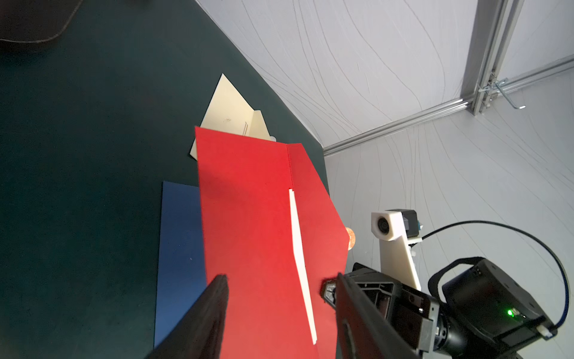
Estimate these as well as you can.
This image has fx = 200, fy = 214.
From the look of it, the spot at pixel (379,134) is 85.6 centimeters from the camera.
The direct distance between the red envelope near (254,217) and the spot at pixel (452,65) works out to 77.1 centimeters.
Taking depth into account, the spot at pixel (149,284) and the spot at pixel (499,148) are 96.2 centimeters apart.
